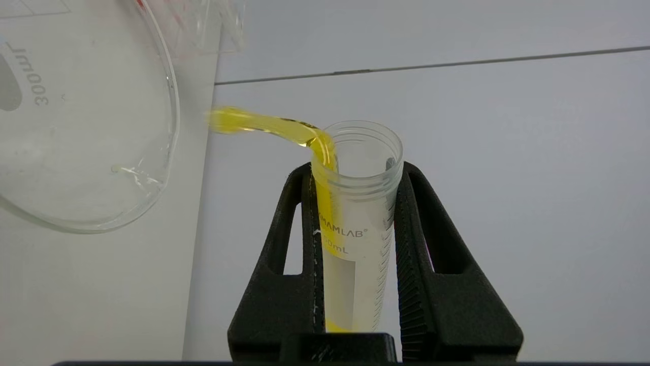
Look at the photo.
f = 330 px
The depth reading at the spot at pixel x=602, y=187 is 32cm.
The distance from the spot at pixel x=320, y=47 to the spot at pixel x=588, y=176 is 33cm.
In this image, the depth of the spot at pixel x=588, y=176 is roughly 33cm.
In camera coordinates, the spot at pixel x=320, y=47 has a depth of 42cm.
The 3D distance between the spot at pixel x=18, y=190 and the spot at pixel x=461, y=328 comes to 21cm.
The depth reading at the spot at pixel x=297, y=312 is 10cm.
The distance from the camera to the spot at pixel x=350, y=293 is 18cm.
